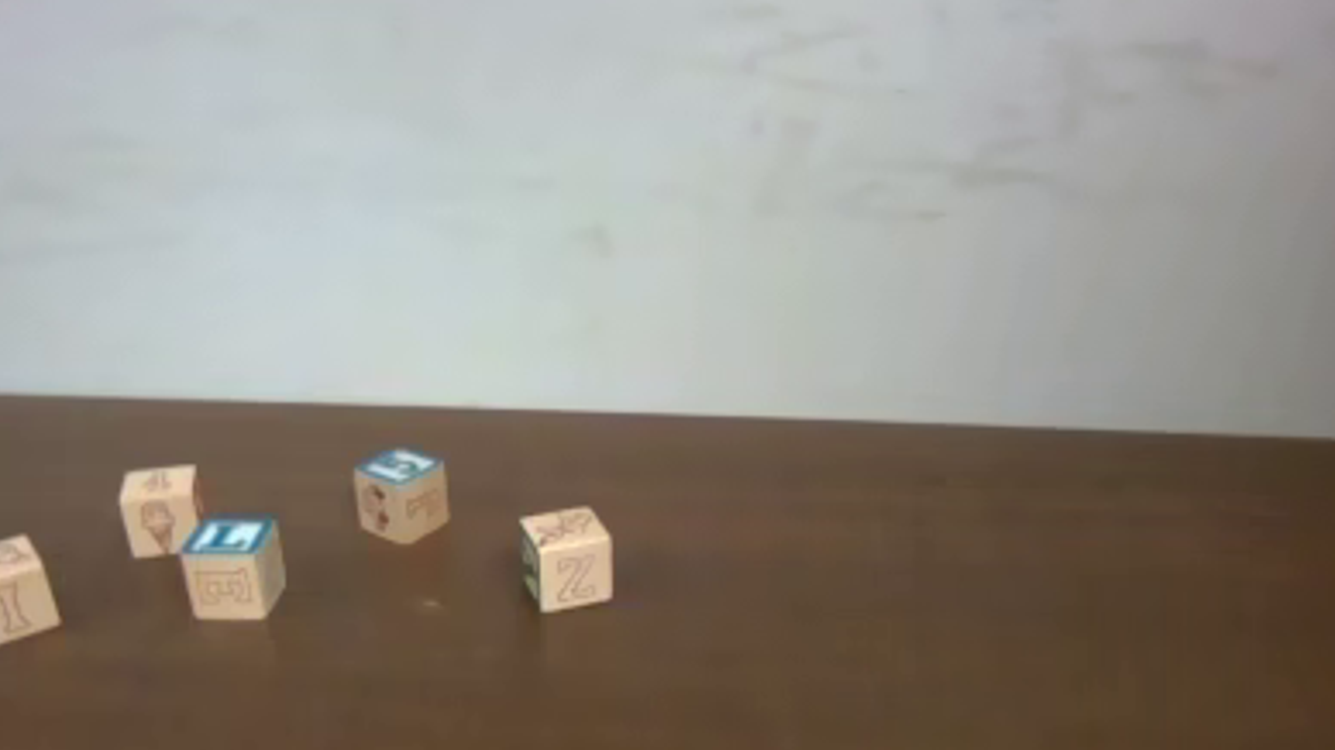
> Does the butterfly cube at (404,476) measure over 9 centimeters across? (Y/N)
N
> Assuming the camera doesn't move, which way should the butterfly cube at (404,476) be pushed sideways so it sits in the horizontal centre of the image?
right
